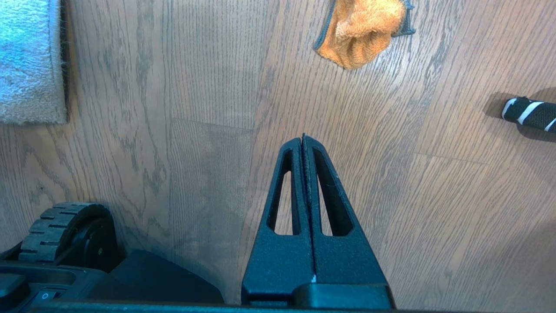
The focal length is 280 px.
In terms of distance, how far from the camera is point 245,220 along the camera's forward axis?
0.491 m

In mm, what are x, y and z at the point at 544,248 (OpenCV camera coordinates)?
(465, 161, 474)

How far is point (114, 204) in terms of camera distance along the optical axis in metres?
0.490

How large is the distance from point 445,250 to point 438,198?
0.360 feet

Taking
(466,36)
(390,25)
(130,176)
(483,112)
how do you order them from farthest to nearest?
(130,176) > (483,112) > (466,36) > (390,25)

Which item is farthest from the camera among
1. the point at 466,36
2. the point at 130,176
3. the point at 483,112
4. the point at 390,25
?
the point at 130,176

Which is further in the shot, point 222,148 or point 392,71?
point 222,148

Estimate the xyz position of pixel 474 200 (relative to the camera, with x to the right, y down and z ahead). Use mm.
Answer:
(325, 74, 451)

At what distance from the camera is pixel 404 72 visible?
0.391 meters

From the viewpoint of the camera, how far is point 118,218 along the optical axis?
500mm

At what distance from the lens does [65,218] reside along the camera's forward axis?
0.400m

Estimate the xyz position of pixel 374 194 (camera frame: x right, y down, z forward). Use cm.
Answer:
(16.1, 6.5, 46.4)

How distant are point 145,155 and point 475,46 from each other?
512 mm

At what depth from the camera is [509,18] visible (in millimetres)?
356

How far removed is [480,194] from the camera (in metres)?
0.447

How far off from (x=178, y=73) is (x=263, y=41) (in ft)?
0.434

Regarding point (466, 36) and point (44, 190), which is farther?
point (44, 190)

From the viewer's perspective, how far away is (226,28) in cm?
38.2

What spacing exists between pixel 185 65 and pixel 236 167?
0.170m

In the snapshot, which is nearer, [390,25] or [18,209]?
[390,25]

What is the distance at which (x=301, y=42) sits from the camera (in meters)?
0.385

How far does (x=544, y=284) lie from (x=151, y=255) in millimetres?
706

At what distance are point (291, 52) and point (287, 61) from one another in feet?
0.044
